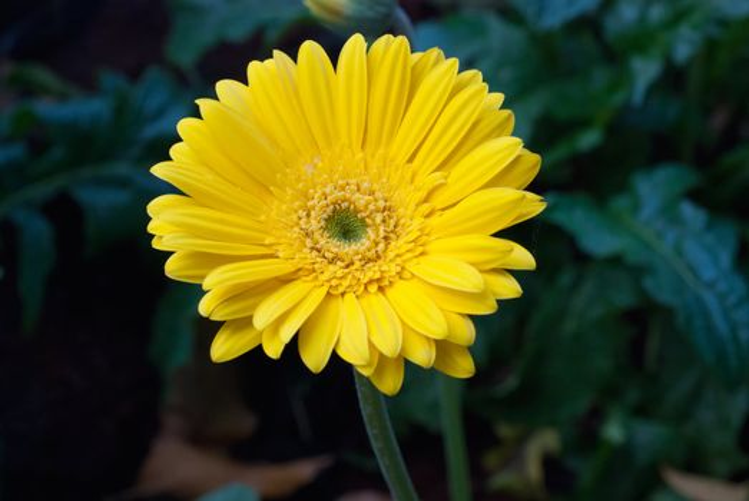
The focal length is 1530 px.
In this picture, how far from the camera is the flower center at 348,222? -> 390 mm
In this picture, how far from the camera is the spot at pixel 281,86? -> 356 mm
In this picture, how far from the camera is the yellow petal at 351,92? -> 360 mm
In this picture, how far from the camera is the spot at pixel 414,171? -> 373 mm
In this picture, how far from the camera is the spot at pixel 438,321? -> 329 mm
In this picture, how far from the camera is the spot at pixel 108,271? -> 572 mm
